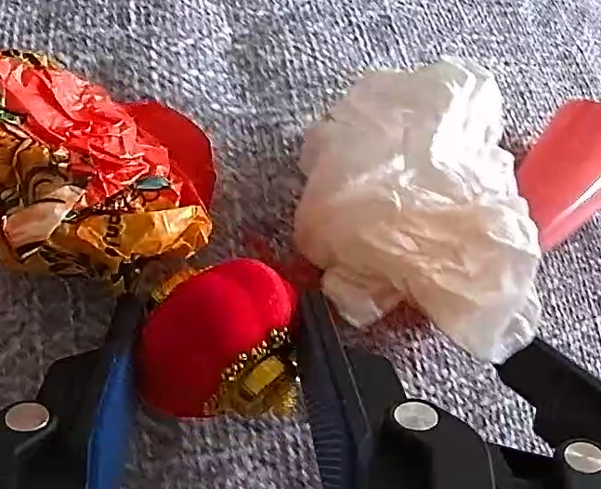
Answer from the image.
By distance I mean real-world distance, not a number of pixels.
d(the point at (183, 438), the point at (581, 46)) = 235 mm.
viewer distance to the point at (183, 438) = 125 mm.
the point at (581, 46) z distance from camera = 235 mm.
the point at (290, 195) depth = 157 mm.
less depth (the point at (77, 452) vs the point at (266, 125)) = The point at (77, 452).
camera range to the point at (516, 44) = 217 mm.
